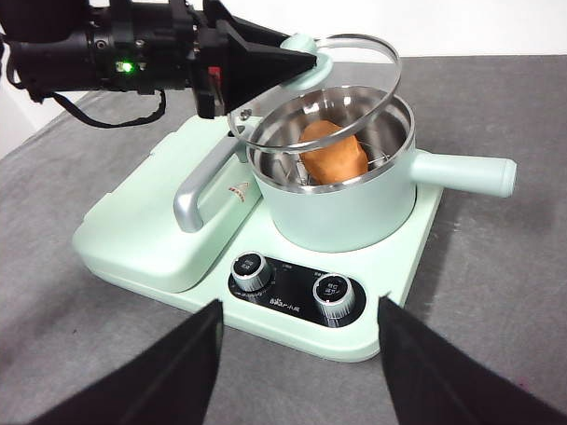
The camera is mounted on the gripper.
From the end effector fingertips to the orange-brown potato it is 262 millimeters.
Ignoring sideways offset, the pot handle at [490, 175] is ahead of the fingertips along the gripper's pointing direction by 220 millimeters.
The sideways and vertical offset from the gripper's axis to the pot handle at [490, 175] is 153 millimeters right and 23 millimeters down.
